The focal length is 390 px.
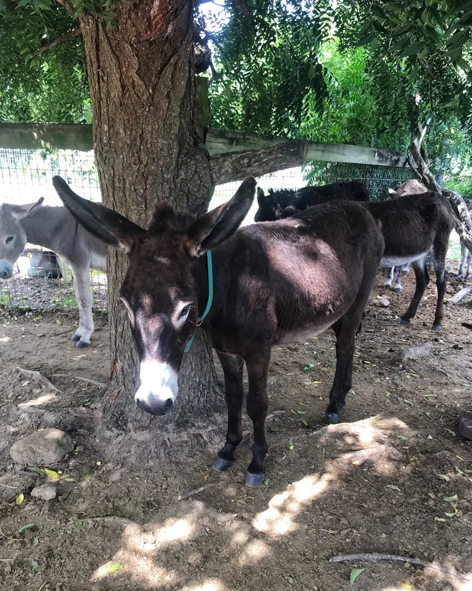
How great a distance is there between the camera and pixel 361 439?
10.4 feet

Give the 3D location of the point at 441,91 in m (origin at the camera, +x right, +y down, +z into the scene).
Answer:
(2.68, -2.65, 5.15)

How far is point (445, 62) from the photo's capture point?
490 centimetres

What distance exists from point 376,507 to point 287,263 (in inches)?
68.0

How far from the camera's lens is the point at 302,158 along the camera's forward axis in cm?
311

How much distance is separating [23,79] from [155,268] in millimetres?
3303

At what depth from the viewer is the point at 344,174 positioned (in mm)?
8477

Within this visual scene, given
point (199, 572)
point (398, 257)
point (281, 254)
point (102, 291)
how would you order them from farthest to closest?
1. point (102, 291)
2. point (398, 257)
3. point (281, 254)
4. point (199, 572)

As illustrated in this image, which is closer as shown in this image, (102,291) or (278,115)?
(278,115)

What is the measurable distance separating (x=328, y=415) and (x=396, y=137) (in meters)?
6.74

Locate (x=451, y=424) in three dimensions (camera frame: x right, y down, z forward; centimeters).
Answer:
(189, 113, 347)

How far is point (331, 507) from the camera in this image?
2582mm

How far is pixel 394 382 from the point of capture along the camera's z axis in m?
4.30

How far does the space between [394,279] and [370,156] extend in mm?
2654

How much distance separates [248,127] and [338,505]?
442 cm

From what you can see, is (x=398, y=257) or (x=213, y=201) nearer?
(x=398, y=257)

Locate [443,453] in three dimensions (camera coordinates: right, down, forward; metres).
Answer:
(1.57, 1.19, 2.98)

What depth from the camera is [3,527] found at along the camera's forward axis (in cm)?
237

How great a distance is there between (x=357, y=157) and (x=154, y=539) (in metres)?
6.50

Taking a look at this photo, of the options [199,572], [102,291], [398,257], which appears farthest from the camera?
[102,291]

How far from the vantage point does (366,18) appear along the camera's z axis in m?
3.38

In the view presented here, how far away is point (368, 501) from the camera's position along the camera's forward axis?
2.61 metres

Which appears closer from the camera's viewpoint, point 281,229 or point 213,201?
point 281,229
